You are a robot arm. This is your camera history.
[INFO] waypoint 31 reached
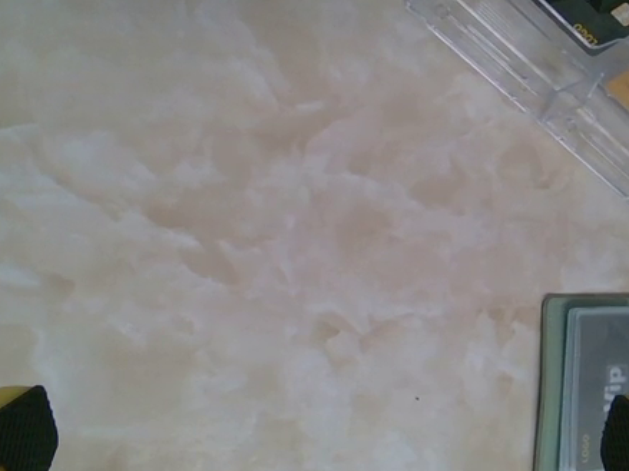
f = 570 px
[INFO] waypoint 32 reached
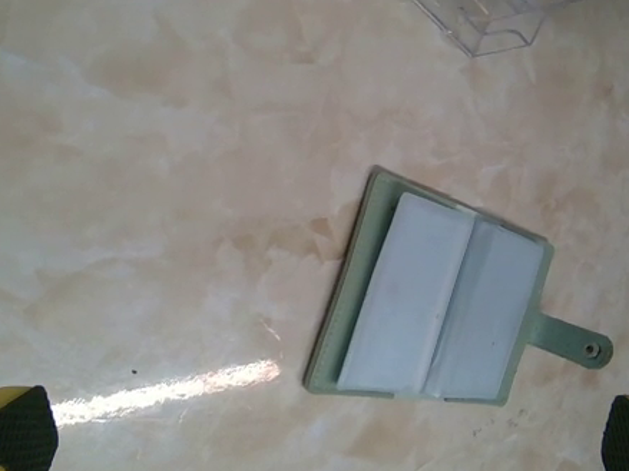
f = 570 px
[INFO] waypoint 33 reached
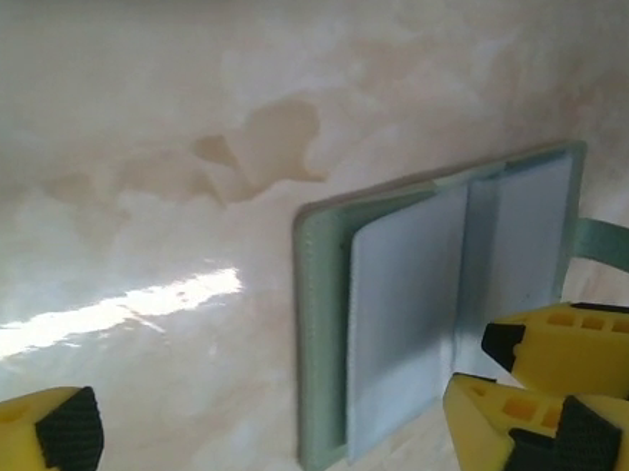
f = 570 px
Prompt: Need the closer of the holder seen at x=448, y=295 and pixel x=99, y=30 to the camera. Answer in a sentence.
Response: That's pixel x=99, y=30.

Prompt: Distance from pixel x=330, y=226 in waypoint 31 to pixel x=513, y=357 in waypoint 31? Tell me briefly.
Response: 12.8 centimetres

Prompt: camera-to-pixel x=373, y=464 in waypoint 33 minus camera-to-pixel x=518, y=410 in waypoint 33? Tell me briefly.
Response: Close to 5.9 centimetres.

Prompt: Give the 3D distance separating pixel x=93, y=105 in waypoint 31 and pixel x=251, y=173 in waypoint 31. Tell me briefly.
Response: Around 7.4 centimetres, point to point.

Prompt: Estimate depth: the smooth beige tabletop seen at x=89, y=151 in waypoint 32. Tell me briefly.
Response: 18.2 centimetres.

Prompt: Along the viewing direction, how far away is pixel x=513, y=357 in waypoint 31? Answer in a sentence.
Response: Pixel x=513, y=357 in waypoint 31 sits about 30.8 centimetres away.

